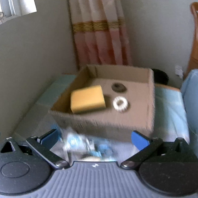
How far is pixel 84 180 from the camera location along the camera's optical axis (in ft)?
0.138

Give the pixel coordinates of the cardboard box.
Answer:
[149,94]

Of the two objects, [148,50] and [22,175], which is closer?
[22,175]

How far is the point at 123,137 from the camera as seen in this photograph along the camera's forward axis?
249mm

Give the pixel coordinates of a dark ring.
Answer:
(118, 87)

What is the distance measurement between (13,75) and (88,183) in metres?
0.438

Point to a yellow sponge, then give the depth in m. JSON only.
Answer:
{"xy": [87, 99], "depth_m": 0.329}

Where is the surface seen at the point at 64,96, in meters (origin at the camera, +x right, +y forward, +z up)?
(-0.105, 0.331, 0.009)

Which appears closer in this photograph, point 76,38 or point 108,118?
point 108,118

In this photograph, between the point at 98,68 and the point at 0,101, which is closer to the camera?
the point at 0,101

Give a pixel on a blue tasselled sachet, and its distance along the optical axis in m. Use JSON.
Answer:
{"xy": [78, 143], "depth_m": 0.243}

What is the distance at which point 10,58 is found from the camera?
0.295 meters

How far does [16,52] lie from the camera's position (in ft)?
1.025

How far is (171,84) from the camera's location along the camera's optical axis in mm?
1079

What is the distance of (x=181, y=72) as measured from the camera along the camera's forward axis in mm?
907

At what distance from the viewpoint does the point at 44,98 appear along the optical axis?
17.22 inches

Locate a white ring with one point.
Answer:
[120,104]

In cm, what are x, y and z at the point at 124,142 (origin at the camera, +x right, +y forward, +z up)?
(6.6, 26.6, -10.9)

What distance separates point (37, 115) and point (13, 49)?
0.271 m

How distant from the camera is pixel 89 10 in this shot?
514mm

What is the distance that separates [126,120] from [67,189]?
279 millimetres

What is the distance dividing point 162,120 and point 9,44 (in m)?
0.568
